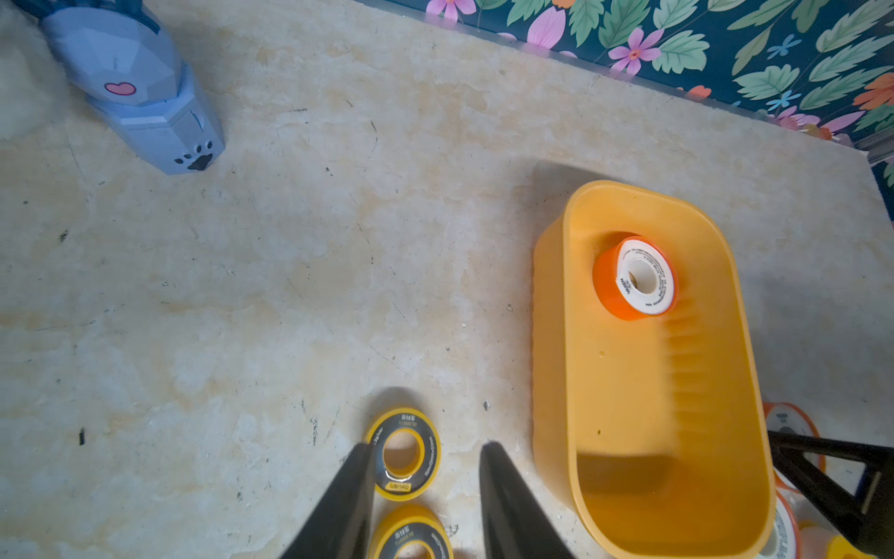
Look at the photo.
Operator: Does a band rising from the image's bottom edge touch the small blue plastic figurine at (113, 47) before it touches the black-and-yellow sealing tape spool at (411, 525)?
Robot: No
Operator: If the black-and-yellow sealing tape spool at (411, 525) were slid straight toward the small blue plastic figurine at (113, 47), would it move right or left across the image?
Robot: Left
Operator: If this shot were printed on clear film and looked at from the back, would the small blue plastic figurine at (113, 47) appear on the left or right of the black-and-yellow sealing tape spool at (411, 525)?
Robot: Right
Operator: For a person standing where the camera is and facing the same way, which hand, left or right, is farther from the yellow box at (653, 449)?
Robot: Left
